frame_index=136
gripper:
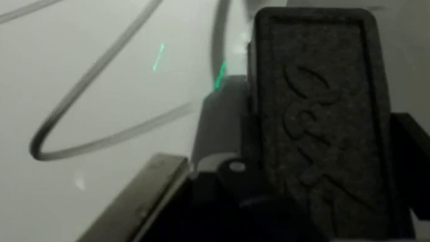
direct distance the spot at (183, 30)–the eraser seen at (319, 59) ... 8.1 cm
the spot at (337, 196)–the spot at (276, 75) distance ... 4.8 cm
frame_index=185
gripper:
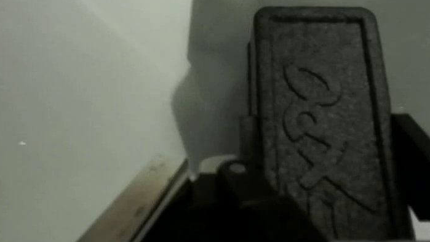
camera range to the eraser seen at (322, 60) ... 16.1 cm
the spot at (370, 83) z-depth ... 15.7 cm
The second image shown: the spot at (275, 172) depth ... 14.3 cm
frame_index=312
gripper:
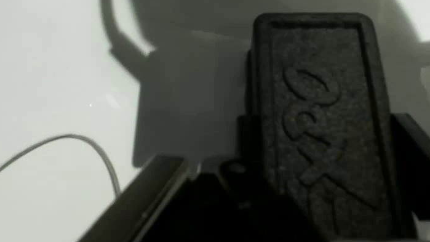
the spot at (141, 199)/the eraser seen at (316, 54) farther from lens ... the eraser seen at (316, 54)
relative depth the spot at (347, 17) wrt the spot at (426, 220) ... 3.7 cm
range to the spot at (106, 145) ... 19.5 cm
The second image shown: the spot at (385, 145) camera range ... 14.6 cm
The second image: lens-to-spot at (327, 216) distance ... 13.9 cm
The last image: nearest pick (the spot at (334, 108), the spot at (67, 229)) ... the spot at (334, 108)
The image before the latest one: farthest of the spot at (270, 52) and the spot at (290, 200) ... the spot at (270, 52)
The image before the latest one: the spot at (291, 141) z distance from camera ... 14.8 cm
